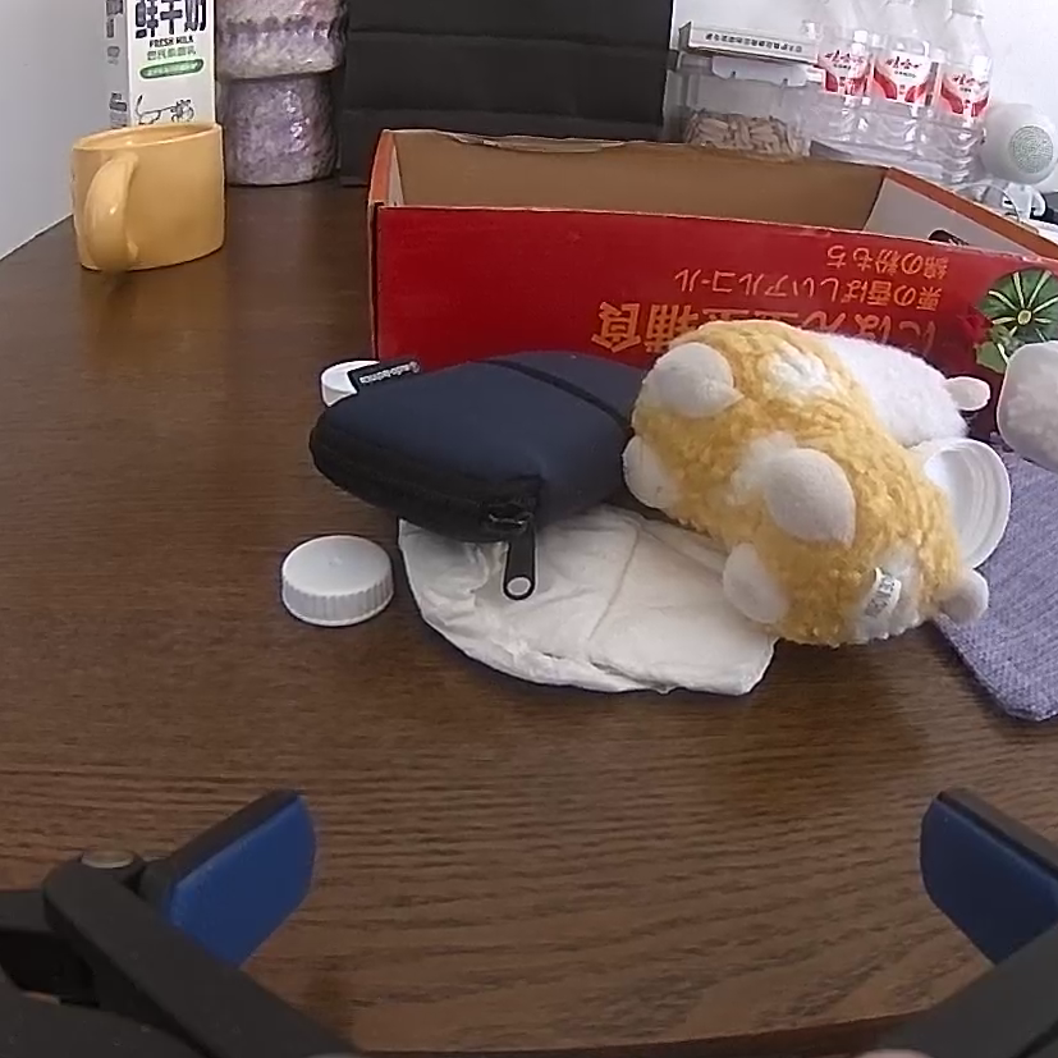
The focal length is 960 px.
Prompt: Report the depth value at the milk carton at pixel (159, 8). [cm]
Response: I'd say 55.3cm.

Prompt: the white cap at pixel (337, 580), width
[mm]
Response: It's about 29mm across.

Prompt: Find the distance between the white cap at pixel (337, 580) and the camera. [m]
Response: The depth is 0.238m.

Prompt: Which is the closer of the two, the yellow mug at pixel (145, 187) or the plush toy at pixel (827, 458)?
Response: The plush toy, by the look of it.

